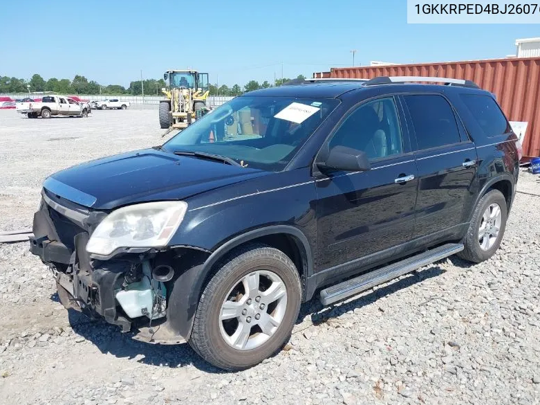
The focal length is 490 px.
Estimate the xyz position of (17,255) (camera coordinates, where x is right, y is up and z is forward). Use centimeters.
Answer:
(-272, -58, 533)

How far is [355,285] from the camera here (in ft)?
12.4

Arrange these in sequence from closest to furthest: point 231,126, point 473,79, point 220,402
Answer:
point 220,402, point 231,126, point 473,79

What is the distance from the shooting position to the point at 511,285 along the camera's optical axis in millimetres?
4760

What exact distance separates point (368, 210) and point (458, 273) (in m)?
1.90

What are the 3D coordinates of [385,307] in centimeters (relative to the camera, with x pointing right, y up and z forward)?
(102, -92, 431)

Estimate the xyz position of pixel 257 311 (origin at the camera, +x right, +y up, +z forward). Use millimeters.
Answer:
(-83, -724, 3268)

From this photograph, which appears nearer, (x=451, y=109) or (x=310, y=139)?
(x=310, y=139)

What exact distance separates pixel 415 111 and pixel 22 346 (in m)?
3.74

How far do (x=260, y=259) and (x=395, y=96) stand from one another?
81.2 inches

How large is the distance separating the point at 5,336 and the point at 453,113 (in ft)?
14.4

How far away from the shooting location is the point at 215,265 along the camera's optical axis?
3042mm

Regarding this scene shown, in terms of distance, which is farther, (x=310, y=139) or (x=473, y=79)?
(x=473, y=79)

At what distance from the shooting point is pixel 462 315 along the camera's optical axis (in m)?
4.16

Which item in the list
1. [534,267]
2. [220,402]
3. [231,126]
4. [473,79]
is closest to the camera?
[220,402]

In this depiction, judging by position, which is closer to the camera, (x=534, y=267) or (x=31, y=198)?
(x=534, y=267)

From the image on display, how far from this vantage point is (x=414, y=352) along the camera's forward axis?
11.8 ft

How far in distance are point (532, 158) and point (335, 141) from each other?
961 centimetres

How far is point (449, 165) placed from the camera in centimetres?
453

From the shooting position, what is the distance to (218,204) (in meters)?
3.01

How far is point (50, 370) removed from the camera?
3.33m

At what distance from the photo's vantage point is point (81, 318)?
4029mm

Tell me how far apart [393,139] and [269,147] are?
1.13 metres
